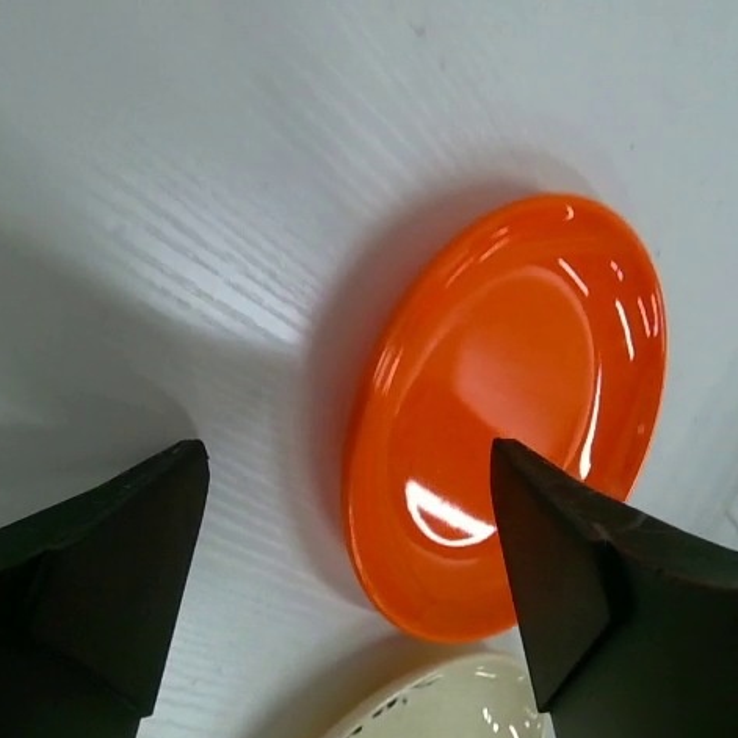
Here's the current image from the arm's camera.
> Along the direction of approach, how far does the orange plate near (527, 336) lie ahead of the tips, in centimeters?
5.8 centimeters
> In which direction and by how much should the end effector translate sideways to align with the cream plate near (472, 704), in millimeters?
48 millimeters right
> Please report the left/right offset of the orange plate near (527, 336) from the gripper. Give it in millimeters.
59 millimeters right
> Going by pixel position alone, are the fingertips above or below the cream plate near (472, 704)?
above
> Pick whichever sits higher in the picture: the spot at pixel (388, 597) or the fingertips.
the fingertips
